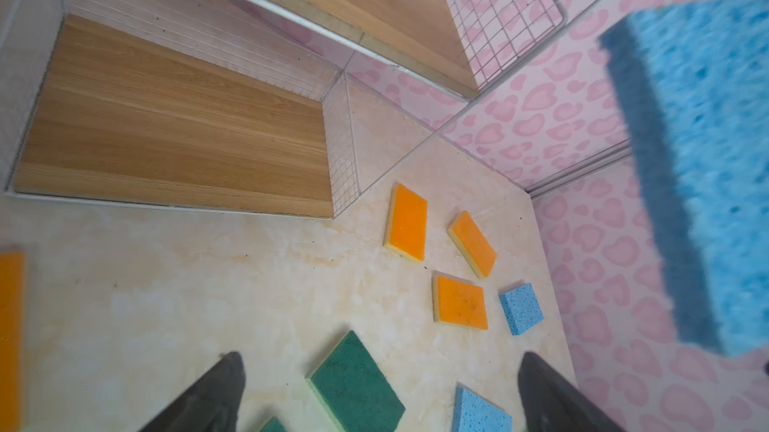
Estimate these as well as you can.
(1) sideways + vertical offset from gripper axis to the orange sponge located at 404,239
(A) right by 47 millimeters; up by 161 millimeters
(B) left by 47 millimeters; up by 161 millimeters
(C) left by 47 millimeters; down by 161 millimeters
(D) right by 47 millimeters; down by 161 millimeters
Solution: D
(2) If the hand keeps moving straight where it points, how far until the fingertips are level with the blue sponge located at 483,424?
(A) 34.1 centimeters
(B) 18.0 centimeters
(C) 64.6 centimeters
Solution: B
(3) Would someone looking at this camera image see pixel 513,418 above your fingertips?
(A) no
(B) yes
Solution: A
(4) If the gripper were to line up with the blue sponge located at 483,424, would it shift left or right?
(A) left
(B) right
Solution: B
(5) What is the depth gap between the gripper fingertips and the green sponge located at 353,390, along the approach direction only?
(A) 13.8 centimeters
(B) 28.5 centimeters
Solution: A
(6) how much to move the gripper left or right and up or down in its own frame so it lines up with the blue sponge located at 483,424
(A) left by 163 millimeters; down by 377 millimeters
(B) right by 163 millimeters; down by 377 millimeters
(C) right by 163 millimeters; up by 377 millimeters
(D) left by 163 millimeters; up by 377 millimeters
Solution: B
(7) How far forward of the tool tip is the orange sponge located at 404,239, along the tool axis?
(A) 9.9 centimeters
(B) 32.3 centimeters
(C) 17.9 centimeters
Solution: B
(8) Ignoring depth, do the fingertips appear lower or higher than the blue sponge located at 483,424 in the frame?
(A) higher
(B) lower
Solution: A
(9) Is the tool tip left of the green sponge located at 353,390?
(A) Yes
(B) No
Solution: B
